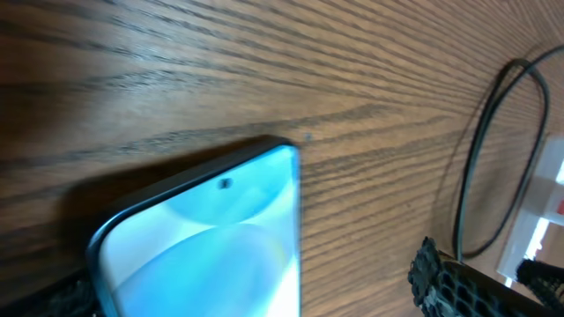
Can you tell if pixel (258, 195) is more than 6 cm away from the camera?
Yep.
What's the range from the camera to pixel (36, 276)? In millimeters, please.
About 81 mm.
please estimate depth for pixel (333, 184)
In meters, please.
0.144 m or so.
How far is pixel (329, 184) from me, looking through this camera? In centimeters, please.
About 14.2 cm.
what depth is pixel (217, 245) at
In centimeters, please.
About 9.5 cm from the camera.
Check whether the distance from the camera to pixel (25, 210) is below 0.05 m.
Nope.
